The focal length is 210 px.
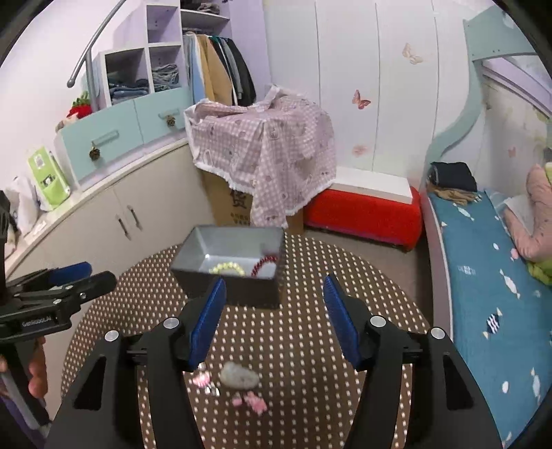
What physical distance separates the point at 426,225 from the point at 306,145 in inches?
32.03

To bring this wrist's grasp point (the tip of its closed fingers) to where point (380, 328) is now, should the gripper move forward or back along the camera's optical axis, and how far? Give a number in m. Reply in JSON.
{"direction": "back", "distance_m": 0.061}

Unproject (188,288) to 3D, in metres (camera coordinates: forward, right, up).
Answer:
(0.276, -0.117, -0.082)

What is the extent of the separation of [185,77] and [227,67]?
27.9cm

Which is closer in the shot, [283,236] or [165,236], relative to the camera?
[283,236]

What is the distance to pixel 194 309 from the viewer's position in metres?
0.087

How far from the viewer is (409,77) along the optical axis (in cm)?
84.7

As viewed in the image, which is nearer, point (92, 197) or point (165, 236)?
point (92, 197)

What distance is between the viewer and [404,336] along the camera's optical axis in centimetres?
6.3

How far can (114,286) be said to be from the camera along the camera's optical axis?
0.471 feet

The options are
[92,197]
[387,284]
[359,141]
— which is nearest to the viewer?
[387,284]

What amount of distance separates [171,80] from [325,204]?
1196 mm

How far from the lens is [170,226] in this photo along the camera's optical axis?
0.990 m

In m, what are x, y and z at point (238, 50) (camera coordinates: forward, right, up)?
(1.050, -0.224, 1.213)

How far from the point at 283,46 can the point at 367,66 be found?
1.892 ft

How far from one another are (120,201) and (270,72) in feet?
4.150

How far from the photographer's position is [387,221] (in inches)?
45.81

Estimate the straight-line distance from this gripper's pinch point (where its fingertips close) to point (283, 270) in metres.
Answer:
0.179

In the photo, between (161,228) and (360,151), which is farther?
(360,151)

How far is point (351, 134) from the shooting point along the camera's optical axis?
4.184ft

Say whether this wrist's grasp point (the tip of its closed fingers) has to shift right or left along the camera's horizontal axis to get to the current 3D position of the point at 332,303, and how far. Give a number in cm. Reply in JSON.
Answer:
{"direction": "right", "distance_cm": 2.9}

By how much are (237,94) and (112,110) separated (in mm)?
801

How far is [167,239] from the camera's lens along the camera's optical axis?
995mm

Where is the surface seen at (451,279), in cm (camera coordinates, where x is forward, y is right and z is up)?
(56.2, 65.8, -18.2)

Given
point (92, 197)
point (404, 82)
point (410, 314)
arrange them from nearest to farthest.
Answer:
point (410, 314), point (92, 197), point (404, 82)

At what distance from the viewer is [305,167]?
1071 millimetres

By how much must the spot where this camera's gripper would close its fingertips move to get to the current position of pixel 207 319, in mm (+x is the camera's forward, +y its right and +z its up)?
(-43, -30, -3)
